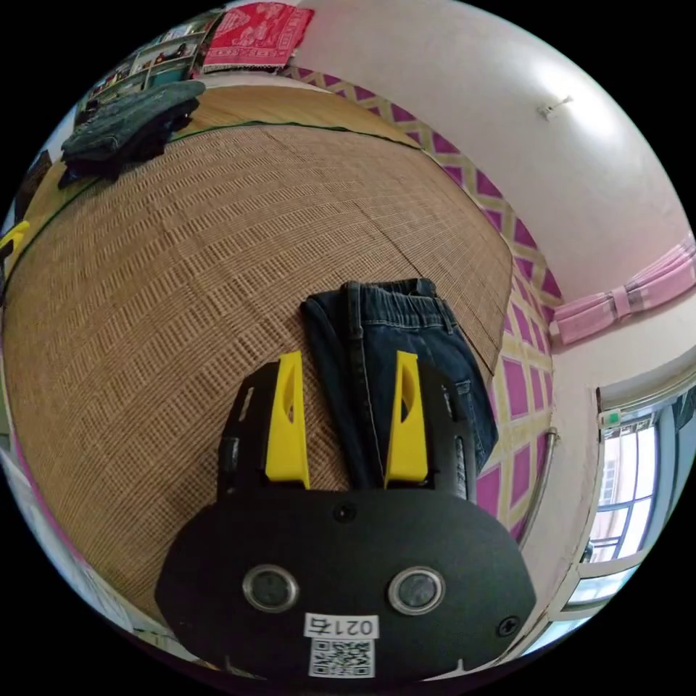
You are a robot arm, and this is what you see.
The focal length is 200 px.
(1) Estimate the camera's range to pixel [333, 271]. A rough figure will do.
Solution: 21 cm
